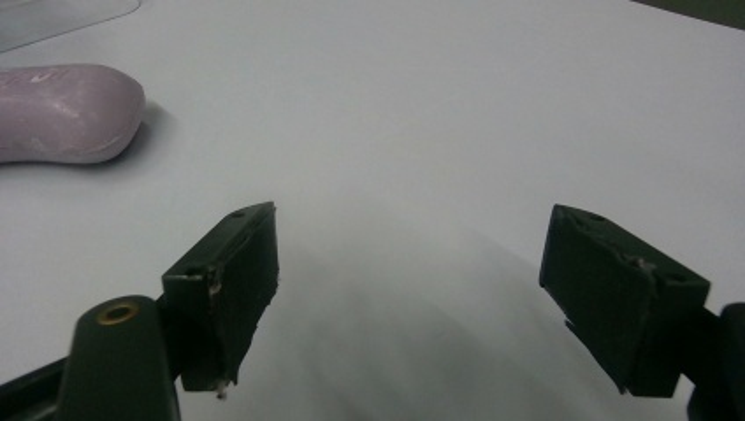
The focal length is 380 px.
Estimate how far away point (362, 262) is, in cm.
13.8
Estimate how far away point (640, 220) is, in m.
0.16
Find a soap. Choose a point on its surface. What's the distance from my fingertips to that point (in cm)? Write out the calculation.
Where the fingertips would meet: pixel (402, 232), depth ~ 11.2 cm
Soap: pixel (60, 109), depth ~ 14.0 cm
Ahead = object depth - fingertip depth = 14.0 - 11.2 = 2.8 cm
Right of the fingertips ~ -12.4 cm
Down from the fingertips ~ -4.4 cm
Total distance = sqrt(ahead**2 + right**2 + down**2) = sqrt(2.8**2 + (-12.4)**2 + (-4.4)**2) = 13.5 cm
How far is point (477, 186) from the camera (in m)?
0.17
